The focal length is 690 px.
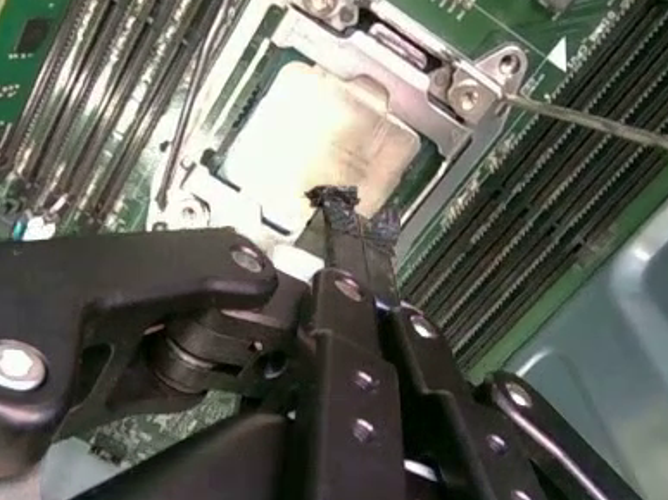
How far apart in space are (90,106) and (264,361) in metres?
0.108

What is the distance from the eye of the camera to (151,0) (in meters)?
0.176

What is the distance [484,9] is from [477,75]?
1.6 centimetres

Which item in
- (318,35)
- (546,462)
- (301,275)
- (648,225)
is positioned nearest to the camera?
(546,462)

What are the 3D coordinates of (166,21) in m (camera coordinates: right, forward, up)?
(-0.043, 0.178, 0.059)

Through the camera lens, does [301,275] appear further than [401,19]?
No

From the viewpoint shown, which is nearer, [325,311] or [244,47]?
[325,311]

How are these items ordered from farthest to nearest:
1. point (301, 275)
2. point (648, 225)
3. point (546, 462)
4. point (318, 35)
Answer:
point (648, 225) > point (318, 35) > point (301, 275) > point (546, 462)

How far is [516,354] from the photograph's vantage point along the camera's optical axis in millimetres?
227

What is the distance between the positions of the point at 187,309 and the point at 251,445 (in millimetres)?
28

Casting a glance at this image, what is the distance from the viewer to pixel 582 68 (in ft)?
0.613

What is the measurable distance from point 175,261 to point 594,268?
15.1cm

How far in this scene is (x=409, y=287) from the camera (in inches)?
8.44

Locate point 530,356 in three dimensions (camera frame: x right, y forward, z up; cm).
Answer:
(6.3, 22.2, -3.4)

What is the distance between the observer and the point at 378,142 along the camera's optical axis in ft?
0.617

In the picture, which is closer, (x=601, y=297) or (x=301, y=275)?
(x=301, y=275)

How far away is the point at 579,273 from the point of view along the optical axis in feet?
0.702

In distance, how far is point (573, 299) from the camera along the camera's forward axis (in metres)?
0.218

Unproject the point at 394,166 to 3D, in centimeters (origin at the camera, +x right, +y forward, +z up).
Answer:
(1.6, 19.1, 2.3)

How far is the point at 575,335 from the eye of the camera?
209mm

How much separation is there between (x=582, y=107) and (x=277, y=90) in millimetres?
82

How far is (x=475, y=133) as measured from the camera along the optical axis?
0.193m

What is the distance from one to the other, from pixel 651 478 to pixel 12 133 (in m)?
0.185
